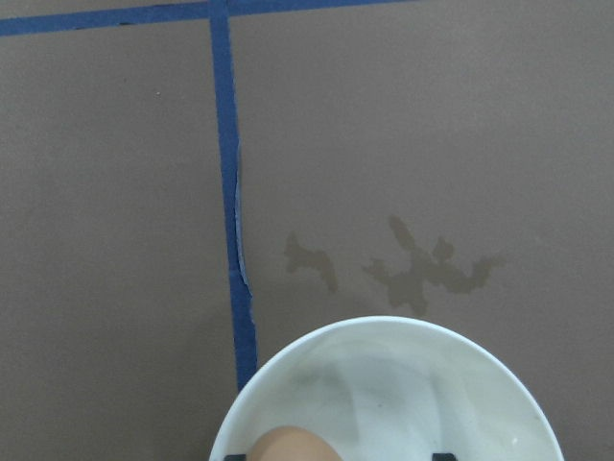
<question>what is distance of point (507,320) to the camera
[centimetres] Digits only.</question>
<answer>20.3</answer>
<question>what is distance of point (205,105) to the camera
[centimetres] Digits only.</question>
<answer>21.9</answer>
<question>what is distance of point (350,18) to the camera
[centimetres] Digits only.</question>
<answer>23.0</answer>
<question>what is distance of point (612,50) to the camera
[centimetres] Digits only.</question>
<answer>23.0</answer>
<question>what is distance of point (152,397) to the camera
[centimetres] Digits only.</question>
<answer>19.3</answer>
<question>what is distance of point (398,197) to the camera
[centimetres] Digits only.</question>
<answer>21.3</answer>
